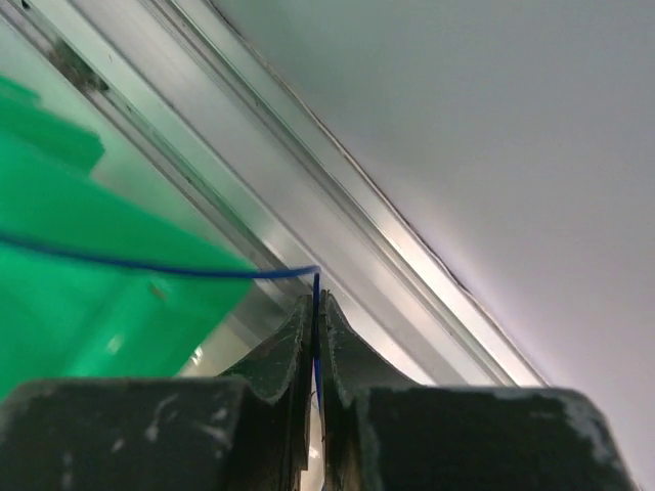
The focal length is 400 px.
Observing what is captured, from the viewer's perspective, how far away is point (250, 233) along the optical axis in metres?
0.14

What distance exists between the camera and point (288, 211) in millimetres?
164

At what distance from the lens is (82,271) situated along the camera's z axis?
12.1cm

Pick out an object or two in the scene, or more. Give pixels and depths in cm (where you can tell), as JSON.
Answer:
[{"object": "metal rail", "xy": [308, 194], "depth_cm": 16.7}, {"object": "single blue wire", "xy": [154, 269]}]

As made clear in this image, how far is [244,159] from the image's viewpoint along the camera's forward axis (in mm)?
156

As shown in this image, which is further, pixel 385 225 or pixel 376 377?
pixel 385 225

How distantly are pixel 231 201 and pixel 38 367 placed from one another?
7.8cm

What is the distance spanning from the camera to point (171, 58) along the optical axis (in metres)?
0.15

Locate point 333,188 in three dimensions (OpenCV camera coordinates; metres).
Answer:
(0.002, -0.025, 0.170)

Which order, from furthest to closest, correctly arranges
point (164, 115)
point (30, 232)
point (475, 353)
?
point (475, 353) > point (164, 115) > point (30, 232)

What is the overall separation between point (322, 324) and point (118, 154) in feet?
0.30

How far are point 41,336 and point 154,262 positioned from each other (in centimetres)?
3.9

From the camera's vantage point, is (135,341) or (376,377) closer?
(376,377)

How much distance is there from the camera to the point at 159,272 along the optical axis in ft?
0.41

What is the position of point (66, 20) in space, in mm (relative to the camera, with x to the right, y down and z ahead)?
(-83, -72, 126)

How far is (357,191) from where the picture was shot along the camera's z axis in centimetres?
17.4

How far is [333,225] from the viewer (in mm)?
171

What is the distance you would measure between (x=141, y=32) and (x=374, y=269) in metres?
0.13
